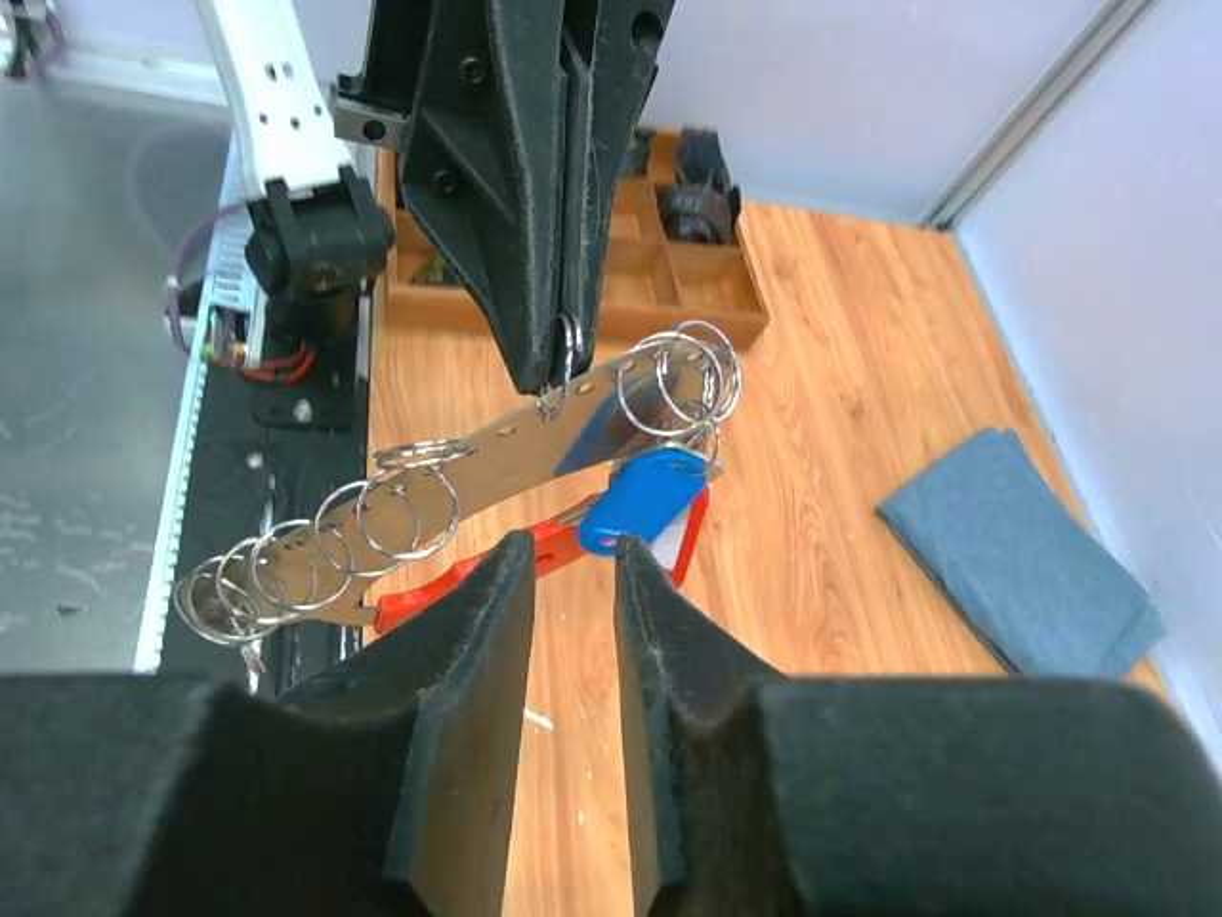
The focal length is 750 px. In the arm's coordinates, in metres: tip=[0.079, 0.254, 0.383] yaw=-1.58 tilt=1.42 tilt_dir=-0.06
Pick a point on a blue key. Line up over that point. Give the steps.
Blue key: pixel (655, 486)
Spot straight below the gripper: (405, 786)
Error right in the image ~ 0.023 m
Error up in the image ~ 0.023 m
Image right, in the arm's axes = (cos(yaw), sin(yaw)) = (cos(-1.58), sin(-1.58)) = (-0.009, -1.000)
Image up, in the arm's axes = (-sin(yaw), cos(yaw)) = (1.000, -0.009)
Move = error right * image right + error up * image up = 0.023 * (-0.009, -1.000) + 0.023 * (1.000, -0.009) = (0.023, -0.023) m
Goal = tip + move = (0.079, 0.254) + (0.023, -0.023) = (0.102, 0.231) m
Distance to move = sqrt(0.023**2 + (-0.023)**2) = 0.033 m
Already lined up (within 0.02 m)? 0.033 >= 0.02, so no
